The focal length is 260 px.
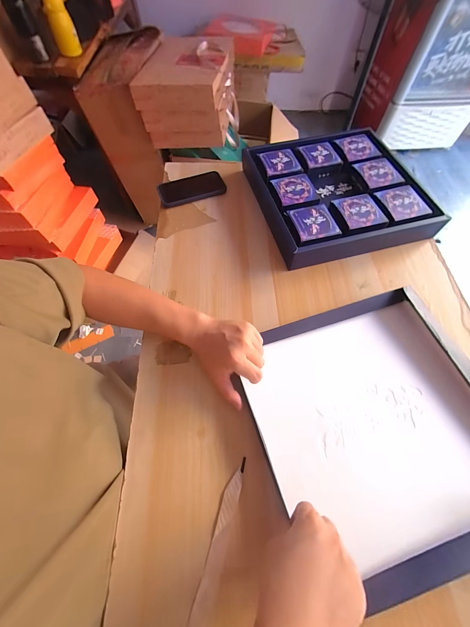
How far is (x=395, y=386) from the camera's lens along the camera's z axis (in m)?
0.42

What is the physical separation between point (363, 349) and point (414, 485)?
0.647 feet

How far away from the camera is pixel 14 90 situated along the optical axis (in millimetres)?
820

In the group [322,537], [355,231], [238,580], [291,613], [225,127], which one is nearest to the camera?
[291,613]

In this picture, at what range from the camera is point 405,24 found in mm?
1821

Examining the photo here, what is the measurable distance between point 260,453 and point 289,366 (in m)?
0.14

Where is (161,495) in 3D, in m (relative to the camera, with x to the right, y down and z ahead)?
(-0.099, 0.244, 0.345)

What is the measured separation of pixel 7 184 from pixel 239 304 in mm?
942

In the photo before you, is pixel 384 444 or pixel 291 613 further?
pixel 384 444

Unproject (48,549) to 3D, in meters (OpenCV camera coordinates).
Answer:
(-0.154, 0.194, 0.212)

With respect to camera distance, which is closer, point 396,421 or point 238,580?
point 238,580

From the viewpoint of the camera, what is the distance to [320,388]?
41.6cm

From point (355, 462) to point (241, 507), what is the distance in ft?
0.56

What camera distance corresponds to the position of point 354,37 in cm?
167.6

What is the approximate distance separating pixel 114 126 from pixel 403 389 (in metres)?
1.41

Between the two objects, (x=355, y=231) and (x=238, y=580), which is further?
(x=355, y=231)

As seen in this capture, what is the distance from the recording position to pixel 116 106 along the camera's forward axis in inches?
40.23

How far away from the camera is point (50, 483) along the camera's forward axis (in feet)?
0.77

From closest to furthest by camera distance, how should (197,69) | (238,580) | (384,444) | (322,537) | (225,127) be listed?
(322,537)
(238,580)
(384,444)
(197,69)
(225,127)

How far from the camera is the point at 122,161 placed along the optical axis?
1290mm

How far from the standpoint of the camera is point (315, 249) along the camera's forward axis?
1.629 ft

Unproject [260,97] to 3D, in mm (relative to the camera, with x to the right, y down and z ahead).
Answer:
(199, -1654, 1972)

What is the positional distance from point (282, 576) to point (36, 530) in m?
0.21
